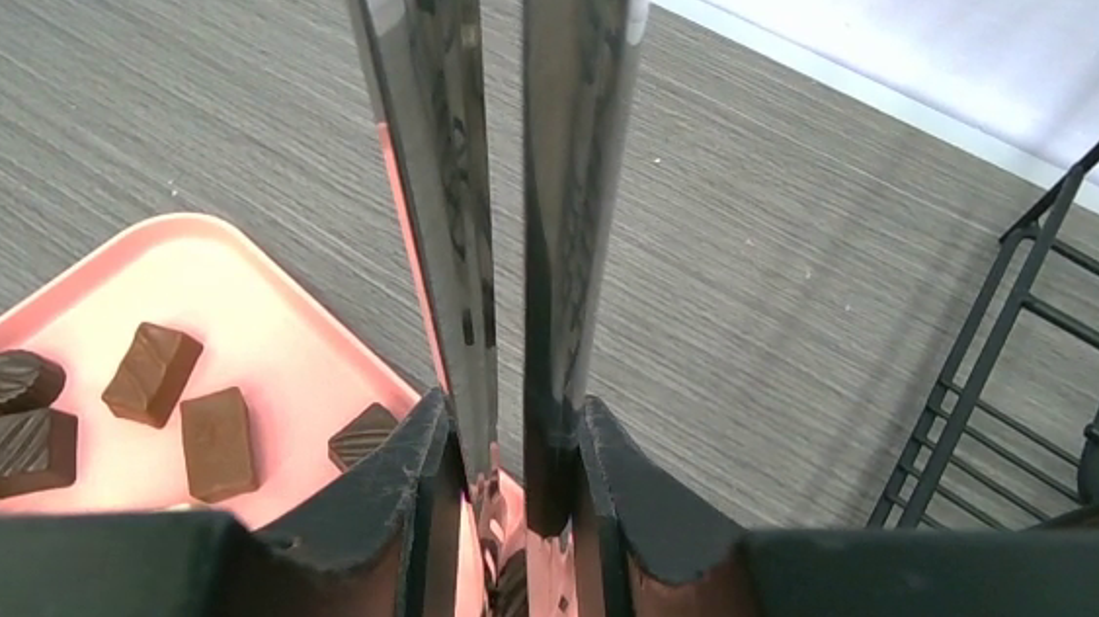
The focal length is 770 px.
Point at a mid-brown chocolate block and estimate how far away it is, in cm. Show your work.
Position in the image: (143, 393)
Edge pixels: (129, 418), (176, 330)
Span in the image = √((176 − 129)² + (418 − 330)²) = 100 px
Real span ≈ 3.5 cm
Distance = focal length × real span ÷ span in the image = 770 × 3.5 ÷ 100 = 26.9 cm
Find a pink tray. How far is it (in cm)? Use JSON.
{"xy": [190, 274], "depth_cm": 30.6}
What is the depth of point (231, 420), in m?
0.265
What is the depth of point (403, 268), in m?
0.316
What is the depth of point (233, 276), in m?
0.306
